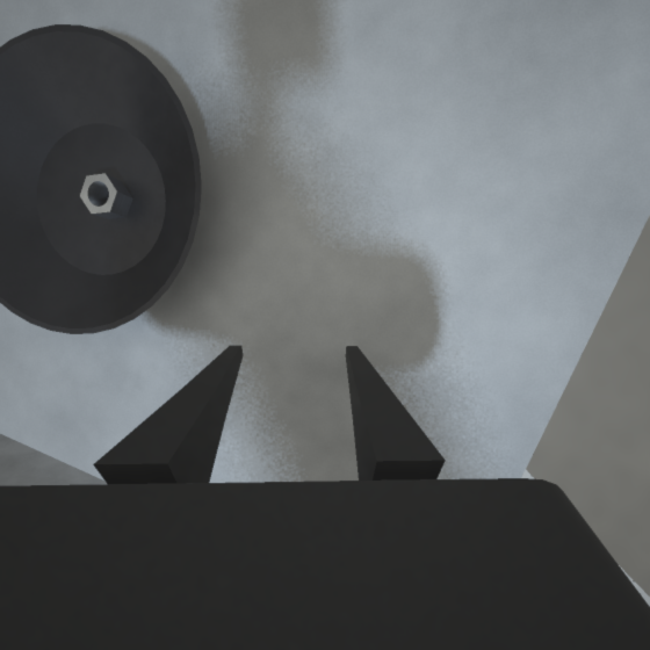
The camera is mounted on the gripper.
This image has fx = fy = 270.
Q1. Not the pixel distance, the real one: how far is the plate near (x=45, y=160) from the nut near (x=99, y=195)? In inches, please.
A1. Straight line: 1.7 in.

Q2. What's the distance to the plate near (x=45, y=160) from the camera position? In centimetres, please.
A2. 15.4 cm or so.

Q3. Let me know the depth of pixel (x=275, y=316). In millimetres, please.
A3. About 149 mm from the camera.

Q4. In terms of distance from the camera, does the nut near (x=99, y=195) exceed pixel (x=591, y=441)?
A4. No

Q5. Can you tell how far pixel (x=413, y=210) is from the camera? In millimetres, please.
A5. About 134 mm from the camera.

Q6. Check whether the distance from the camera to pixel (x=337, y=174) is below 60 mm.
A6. No

